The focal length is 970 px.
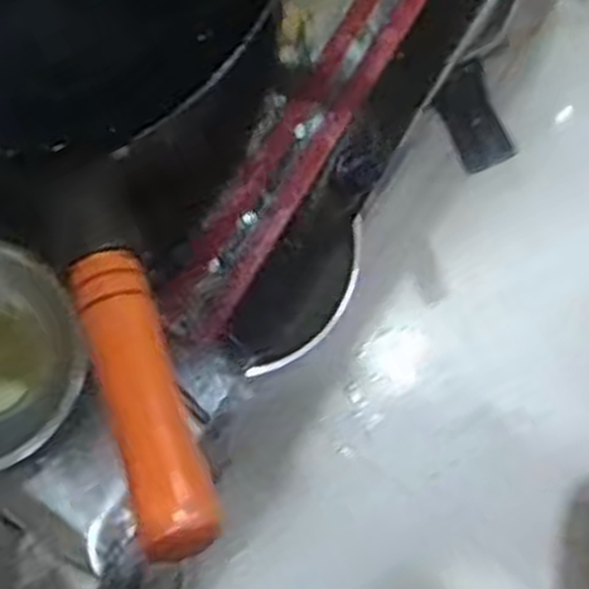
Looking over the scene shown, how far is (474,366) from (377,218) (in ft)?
0.901

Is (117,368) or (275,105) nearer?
(117,368)

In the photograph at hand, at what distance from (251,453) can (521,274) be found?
50.2 cm

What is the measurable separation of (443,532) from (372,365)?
0.881 ft

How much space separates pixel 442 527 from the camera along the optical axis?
1.382m

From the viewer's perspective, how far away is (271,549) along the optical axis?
1.433 metres

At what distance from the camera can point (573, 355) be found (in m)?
1.515

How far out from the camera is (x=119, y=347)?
0.420 m

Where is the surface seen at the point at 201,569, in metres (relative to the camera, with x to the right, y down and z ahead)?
(-0.135, 0.397, 1.434)

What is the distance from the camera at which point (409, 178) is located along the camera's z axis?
153.1 centimetres

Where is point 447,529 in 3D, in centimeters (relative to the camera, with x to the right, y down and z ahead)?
(21.3, 32.6, 138.0)

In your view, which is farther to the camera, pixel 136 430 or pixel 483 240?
pixel 483 240

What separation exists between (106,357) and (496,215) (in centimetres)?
119.0

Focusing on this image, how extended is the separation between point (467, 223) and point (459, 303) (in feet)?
0.413

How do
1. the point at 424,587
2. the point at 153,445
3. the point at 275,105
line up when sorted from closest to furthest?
1. the point at 153,445
2. the point at 275,105
3. the point at 424,587

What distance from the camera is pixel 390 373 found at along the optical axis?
1.501m

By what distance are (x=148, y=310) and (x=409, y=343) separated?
110.2cm

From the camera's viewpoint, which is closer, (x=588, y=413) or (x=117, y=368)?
(x=117, y=368)

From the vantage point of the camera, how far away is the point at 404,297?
4.995 ft

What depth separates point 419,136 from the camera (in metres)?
1.526

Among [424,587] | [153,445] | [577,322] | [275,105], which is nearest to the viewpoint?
[153,445]

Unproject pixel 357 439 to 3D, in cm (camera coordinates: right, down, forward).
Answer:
(9.3, 21.3, 145.0)

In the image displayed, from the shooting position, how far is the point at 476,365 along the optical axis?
4.997ft
